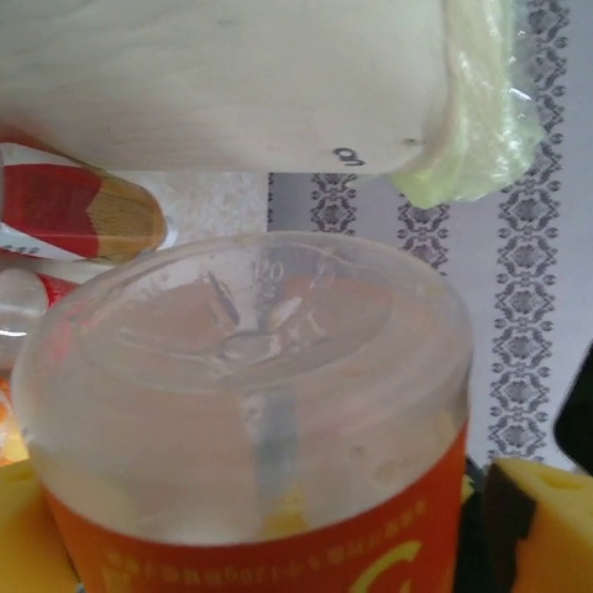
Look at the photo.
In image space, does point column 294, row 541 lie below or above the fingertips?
Below
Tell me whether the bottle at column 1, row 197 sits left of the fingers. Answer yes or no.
Yes
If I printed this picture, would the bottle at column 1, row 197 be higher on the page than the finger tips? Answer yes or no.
Yes
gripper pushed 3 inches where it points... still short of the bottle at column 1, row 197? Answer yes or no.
Yes
